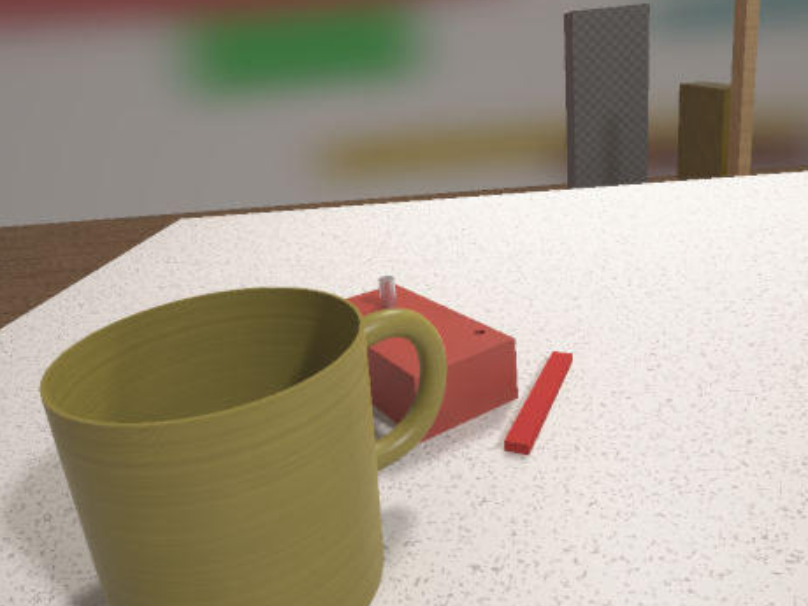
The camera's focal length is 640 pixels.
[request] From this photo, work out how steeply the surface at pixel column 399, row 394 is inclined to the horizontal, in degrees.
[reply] 90
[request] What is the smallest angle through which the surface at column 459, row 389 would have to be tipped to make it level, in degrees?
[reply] 90
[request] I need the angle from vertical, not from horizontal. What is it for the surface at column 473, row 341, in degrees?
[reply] 88
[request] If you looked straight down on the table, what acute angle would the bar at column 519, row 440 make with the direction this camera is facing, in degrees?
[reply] 28
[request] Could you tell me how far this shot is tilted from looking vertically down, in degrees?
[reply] 69
